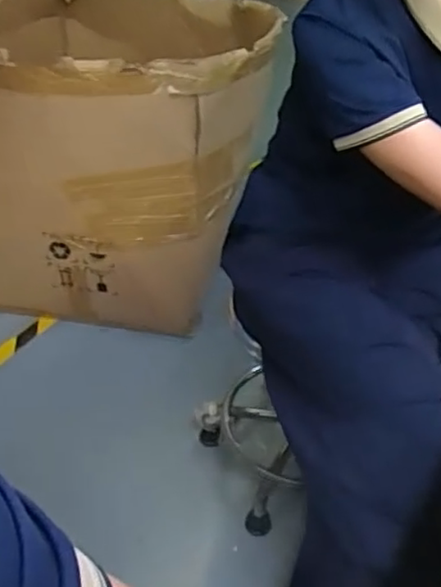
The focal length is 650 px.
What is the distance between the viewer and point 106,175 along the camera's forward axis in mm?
1266

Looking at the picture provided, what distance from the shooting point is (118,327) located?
155.7 centimetres

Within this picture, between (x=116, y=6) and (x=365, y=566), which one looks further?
(x=116, y=6)

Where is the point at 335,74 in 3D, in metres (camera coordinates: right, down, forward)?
(0.131, -0.249, 0.721)

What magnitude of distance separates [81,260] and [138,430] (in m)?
0.411

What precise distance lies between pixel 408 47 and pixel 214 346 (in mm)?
914

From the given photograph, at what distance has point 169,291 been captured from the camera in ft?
4.840

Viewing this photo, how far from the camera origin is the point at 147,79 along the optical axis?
1173 mm

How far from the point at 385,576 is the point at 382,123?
511mm

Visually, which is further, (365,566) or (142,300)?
(142,300)

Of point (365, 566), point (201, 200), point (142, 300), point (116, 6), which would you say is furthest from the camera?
point (116, 6)

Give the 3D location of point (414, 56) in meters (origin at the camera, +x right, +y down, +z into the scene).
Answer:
(0.229, -0.280, 0.744)

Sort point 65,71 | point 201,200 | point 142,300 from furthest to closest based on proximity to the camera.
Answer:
point 142,300 > point 201,200 > point 65,71

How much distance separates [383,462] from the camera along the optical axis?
74.3cm

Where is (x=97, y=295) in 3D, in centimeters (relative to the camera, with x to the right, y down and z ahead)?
(-28.3, 0.5, 150.4)

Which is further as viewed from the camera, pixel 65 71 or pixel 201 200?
pixel 201 200

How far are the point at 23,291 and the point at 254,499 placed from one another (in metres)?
0.716

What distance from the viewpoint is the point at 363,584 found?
0.764 metres

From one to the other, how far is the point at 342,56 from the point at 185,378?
96.8cm

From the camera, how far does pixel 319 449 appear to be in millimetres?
818

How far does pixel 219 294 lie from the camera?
1.484m

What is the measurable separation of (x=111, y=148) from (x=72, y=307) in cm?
44.6

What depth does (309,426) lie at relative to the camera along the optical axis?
0.829 m
